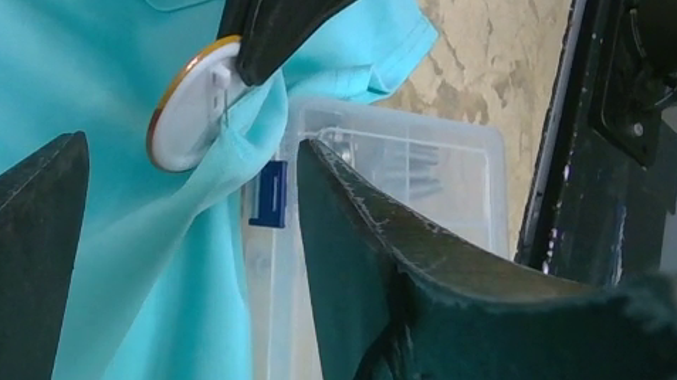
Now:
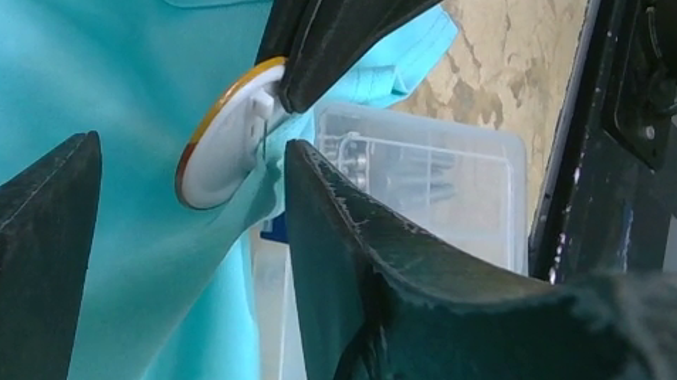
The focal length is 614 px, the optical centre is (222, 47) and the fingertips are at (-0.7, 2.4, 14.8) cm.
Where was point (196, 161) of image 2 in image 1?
[164, 127]
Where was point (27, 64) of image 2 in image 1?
[30, 65]
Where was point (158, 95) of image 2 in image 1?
[144, 87]
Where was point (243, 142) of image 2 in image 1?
[207, 112]
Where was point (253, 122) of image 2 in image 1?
[215, 94]
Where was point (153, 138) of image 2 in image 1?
[139, 125]
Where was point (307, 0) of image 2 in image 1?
out of view
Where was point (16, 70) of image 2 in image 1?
[20, 70]
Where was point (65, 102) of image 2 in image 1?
[64, 97]
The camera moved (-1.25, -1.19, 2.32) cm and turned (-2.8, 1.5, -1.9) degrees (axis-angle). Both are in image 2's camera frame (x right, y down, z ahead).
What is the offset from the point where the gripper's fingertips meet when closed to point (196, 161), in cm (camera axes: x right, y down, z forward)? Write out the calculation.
In image 1: (164, 127)
Lens distortion: small
Without the rotation = (164, 127) rotated by (2.8, -1.5, 1.9) degrees = (146, 95)
Shift in y = 95 - 161 = -66 px
Pixels from centre = 95 - 47 = 48 px
Depth = (focal length * move down - pixels from centre * move ahead) / shift = (614 * (-1.19) - 48 * 2.32) / (-66) = (-730.66 - 111.36) / (-66) = -842.02 / (-66) = 12.8 cm
Right of the camera = (x - centre x) * depth / focal length = (196 - 222) * 12.8 / 614 = -0.5 cm
Down from the camera = (y - centre y) * depth / focal length = (161 - 47) * 12.8 / 614 = 2.4 cm
Offset = (right, down, depth) - fingertips = (-0.5, 2.4, 12.8) - (-0.7, 2.4, 14.8) = (0.2, 0.0, -2.0) cm
Between the fingers? maybe
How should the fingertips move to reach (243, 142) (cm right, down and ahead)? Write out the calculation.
In image 1: (207, 112)
Lens distortion: small
Without the rotation = (207, 112) rotated by (2.8, -1.5, 1.9) degrees = (189, 81)
Shift in y = 81 - 142 = -61 px
Pixels from centre = 81 - 47 = 34 px
Depth = (focal length * move down - pixels from centre * move ahead) / shift = (614 * (-1.19) - 34 * 2.32) / (-61) = (-730.66 - 78.88) / (-61) = -809.54 / (-61) = 13.3 cm
Right of the camera = (x - centre x) * depth / focal length = (243 - 222) * 13.3 / 614 = 0.5 cm
Down from the camera = (y - centre y) * depth / focal length = (142 - 47) * 13.3 / 614 = 2.1 cm
Offset = (right, down, depth) - fingertips = (0.5, 2.1, 13.3) - (-0.7, 2.4, 14.8) = (1.2, -0.3, -1.5) cm
Between the fingers? maybe
